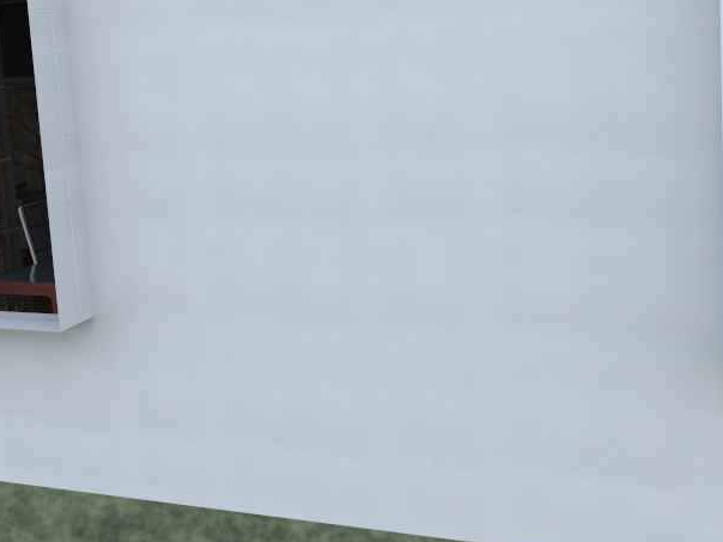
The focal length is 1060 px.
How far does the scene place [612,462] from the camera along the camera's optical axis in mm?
3352

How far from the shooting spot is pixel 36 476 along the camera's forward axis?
4205 mm

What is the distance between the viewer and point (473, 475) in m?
3.53

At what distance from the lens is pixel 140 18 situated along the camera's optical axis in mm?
3581

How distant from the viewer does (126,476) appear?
4.04 m

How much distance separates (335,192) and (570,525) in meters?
1.29

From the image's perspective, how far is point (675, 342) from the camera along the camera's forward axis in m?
3.20

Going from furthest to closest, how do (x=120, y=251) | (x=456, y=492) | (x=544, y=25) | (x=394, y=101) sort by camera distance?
(x=120, y=251) > (x=456, y=492) > (x=394, y=101) > (x=544, y=25)

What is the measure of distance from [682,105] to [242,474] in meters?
1.98

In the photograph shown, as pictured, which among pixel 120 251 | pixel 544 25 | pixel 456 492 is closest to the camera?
pixel 544 25

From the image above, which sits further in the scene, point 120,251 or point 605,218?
point 120,251

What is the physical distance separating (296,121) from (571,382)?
121 centimetres

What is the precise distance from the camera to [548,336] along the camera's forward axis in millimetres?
3331

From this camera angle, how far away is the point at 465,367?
345 cm

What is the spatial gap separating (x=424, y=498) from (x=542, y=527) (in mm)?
395

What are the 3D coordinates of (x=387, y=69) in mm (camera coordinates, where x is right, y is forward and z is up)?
(82, 3312, 635)

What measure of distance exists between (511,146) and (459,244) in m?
0.36

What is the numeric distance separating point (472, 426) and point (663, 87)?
1233 millimetres

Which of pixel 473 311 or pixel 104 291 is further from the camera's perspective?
pixel 104 291

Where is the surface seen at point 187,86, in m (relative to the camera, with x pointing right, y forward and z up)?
(-0.60, 3.58, 0.63)

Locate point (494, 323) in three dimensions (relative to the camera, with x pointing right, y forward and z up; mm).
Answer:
(419, 3382, -163)

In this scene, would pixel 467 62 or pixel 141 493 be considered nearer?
pixel 467 62

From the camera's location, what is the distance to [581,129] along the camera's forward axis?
3.14 metres
